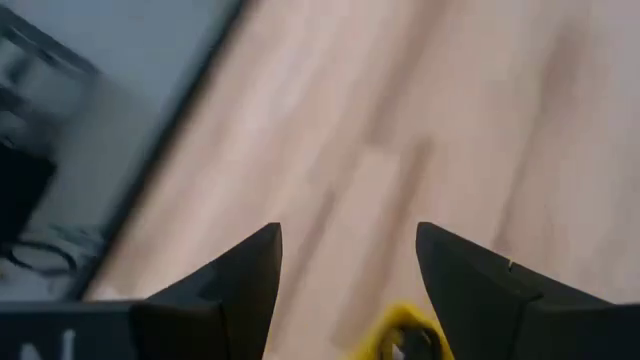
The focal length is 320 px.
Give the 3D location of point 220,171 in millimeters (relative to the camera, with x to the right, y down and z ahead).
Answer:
(-118, -13, 373)

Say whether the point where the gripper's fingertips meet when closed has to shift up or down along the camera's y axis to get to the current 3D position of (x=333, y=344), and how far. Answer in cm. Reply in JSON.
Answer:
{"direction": "down", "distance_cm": 11.4}

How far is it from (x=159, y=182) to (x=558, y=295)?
0.423 metres

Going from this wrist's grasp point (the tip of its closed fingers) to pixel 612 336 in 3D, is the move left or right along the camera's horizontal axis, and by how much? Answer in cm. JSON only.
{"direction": "right", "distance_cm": 2.9}

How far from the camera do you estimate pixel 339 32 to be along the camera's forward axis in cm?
38.5

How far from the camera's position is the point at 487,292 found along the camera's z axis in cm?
7.0

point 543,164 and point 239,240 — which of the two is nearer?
point 543,164

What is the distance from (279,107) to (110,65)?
2368 mm

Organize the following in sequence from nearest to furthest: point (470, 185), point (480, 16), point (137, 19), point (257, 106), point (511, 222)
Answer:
point (511, 222), point (470, 185), point (480, 16), point (257, 106), point (137, 19)

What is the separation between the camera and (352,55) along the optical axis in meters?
0.366

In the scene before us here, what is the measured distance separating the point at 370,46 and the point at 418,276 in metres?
0.251

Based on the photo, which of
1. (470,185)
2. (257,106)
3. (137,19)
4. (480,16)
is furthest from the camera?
(137,19)

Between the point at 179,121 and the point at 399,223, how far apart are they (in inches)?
12.52

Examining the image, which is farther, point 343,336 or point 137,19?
point 137,19

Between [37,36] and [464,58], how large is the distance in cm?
285.0

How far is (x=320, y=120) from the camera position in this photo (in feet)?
1.145

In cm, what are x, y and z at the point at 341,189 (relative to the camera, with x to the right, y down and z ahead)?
(1.8, 0.6, 31.2)

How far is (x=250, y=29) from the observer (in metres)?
0.446

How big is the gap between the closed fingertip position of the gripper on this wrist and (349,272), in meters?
0.182

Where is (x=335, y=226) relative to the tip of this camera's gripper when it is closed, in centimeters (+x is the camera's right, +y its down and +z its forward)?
(0.2, 2.1, 19.2)

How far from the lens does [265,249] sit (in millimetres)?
83

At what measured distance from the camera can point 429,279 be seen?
0.317ft

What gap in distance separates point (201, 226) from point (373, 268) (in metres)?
0.195

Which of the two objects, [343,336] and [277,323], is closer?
[343,336]

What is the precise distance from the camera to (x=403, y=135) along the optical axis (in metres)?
0.309

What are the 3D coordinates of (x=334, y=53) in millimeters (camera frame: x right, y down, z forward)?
(14, -151, 376)

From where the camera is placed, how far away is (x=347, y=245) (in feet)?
0.954
